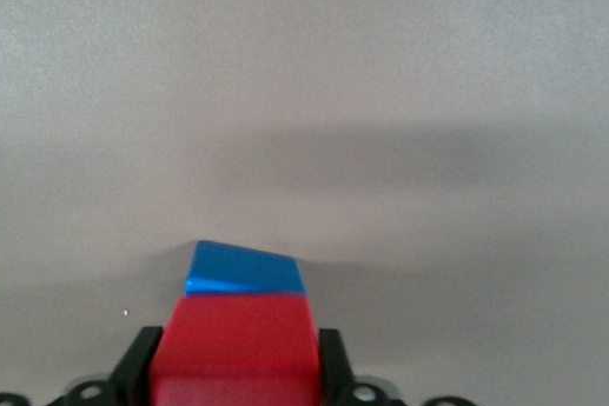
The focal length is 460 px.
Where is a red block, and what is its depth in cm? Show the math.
Pixel: (236, 383)
Edge pixels: (150, 381), (318, 381)
Size in pixels = 318 - 150 = 168 px
Physical size ≈ 4.7 cm
Depth = focal length × physical size / size in pixels = 460 × 4.7 / 168 = 12.9 cm
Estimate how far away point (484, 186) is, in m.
0.223
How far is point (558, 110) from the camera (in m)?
0.217
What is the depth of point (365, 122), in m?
0.213
